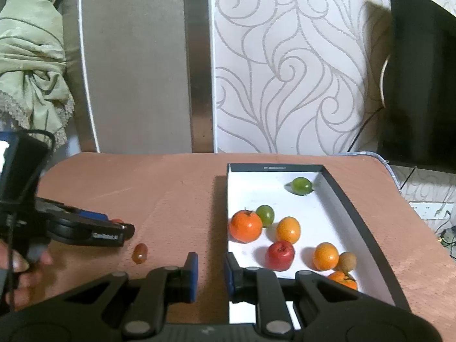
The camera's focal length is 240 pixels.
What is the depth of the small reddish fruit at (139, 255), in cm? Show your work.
Actual span ≈ 2.6 cm
Endpoints: (137, 264), (142, 243)
Apparent span = √((142 − 137)² + (264 − 243)²) = 22 px
Depth = focal length × actual span ÷ apparent span = 240 × 2.6 ÷ 22 = 28.4 cm
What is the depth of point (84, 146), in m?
0.623
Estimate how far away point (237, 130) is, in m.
0.625
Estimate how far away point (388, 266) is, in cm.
19.3
